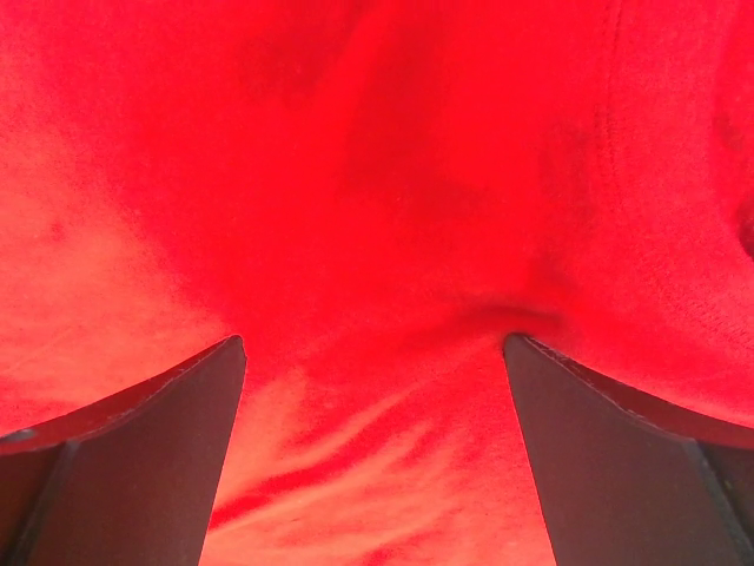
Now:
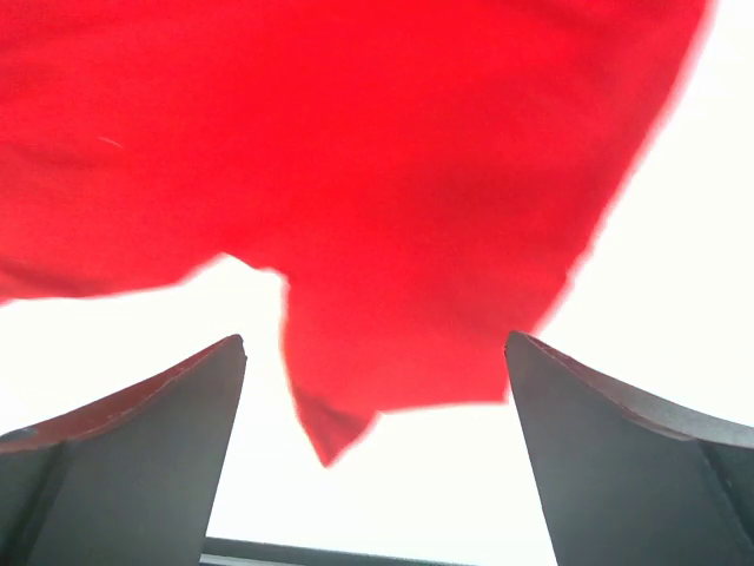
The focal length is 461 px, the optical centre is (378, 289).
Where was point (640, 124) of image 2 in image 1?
out of view
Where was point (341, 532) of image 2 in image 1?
out of view
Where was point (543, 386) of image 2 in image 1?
on the gripper
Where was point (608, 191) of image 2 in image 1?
out of view
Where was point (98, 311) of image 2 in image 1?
hidden
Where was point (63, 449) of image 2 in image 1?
on the gripper
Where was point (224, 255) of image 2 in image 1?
hidden
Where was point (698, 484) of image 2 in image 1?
on the gripper
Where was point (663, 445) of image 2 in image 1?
on the gripper
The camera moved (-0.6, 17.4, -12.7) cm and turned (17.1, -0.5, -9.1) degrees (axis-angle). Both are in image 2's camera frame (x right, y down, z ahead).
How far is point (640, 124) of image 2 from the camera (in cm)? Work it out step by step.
In image 1: out of view, so can't triangulate
Estimated depth ≈ 23.9 cm
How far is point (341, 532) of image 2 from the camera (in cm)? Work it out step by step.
In image 1: out of view, so can't triangulate
Estimated depth ≈ 35.7 cm
